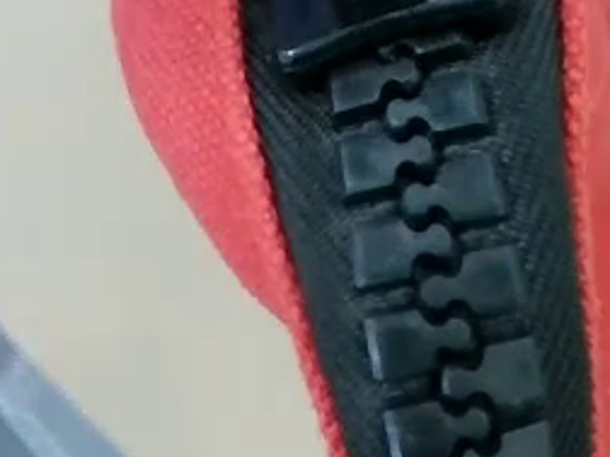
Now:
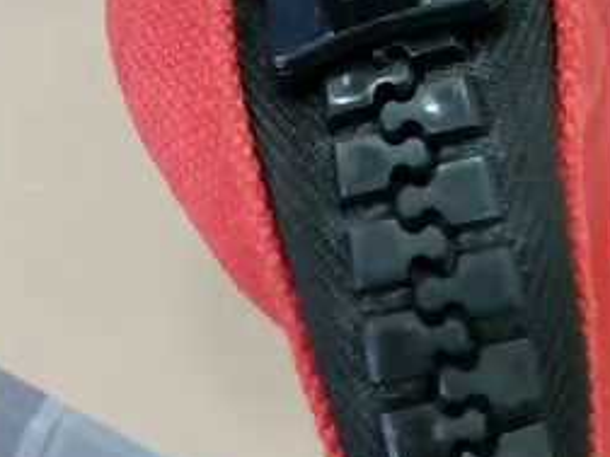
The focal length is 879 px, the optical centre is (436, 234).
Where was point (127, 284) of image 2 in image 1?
[166, 271]
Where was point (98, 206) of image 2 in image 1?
[159, 171]
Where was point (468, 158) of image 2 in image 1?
moved
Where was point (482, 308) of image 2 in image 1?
moved
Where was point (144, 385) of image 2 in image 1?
[152, 390]
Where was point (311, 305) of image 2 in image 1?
on the gripper
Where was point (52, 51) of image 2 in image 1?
out of view
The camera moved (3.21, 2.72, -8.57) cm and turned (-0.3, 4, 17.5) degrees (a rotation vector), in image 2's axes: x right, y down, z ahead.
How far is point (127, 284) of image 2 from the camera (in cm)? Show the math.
Same point in image 1: (166, 271)
Lens distortion: too large to triangulate
Depth ≈ 45.7 cm
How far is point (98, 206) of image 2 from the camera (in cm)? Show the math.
Same point in image 1: (159, 171)
Lens distortion: too large to triangulate
Depth ≈ 44.7 cm
